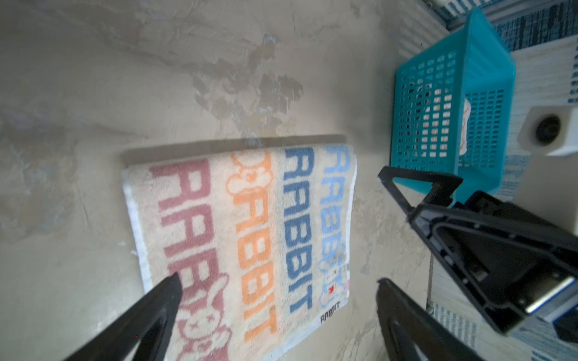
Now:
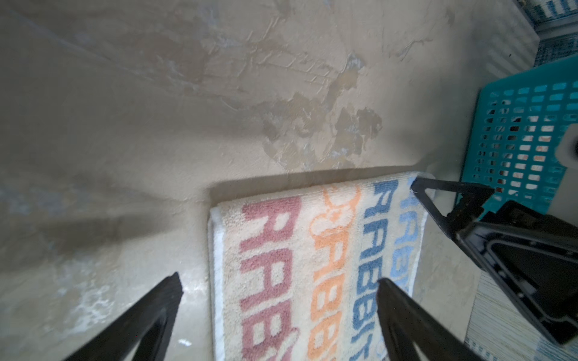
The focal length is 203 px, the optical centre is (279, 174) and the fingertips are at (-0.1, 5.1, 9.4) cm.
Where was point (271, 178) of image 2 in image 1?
[205, 124]
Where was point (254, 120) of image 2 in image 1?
[185, 76]
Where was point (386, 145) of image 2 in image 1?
[309, 109]
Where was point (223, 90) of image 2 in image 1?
[156, 51]
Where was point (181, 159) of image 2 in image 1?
[123, 101]
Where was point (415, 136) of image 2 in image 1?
[336, 102]
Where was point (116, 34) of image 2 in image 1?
[68, 4]
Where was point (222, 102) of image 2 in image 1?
[156, 59]
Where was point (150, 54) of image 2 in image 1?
[95, 21]
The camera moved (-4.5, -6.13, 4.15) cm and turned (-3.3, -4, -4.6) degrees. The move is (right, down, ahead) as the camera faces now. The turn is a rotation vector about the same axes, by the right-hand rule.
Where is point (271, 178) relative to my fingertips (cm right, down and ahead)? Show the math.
Same point in image 1: (205, 124)
Lens distortion: small
Without the rotation = (205, 124) rotated by (3.3, 4, 4.6) degrees = (224, 107)
Parallax in y = 107 - 178 = -71 px
Pixels from centre = 107 - 174 = -67 px
Depth = (focal length × move down - pixels from centre × move ahead) / parallax = (203 × (-6.13) - (-67) × 4.15) / (-71) = (-1244.39 - (-278.05)) / (-71) = -966.34 / (-71) = 13.6 cm
Right of the camera = (x - centre x) × depth / focal length = (271 - 279) × 13.6 / 203 = -0.5 cm
Down from the camera = (y - centre y) × depth / focal length = (178 - 174) × 13.6 / 203 = 0.3 cm
Offset = (right, down, depth) - fingertips = (-0.5, 0.3, 13.6) - (-0.1, 5.1, 9.4) = (-0.4, -4.8, 4.2) cm
Between the fingers? no
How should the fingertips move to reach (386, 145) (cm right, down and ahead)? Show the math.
Same point in image 1: (309, 109)
Lens distortion: small
Without the rotation = (309, 109) rotated by (3.3, 4, 4.6) degrees = (330, 98)
Parallax in x = 330 - 386 = -56 px
Pixels from centre = 330 - 279 = 51 px
Depth = (focal length × move right - pixels from centre × move ahead) / parallax = (203 × (-4.5) - 51 × 4.15) / (-56) = (-913.5 - 211.65) / (-56) = -1125.15 / (-56) = 20.1 cm
Right of the camera = (x - centre x) × depth / focal length = (386 - 279) × 20.1 / 203 = 10.6 cm
Down from the camera = (y - centre y) × depth / focal length = (145 - 174) × 20.1 / 203 = -2.9 cm
Offset = (right, down, depth) - fingertips = (10.6, -2.9, 20.1) - (-0.1, 5.1, 9.4) = (10.7, -8.0, 10.7) cm
Between the fingers? no
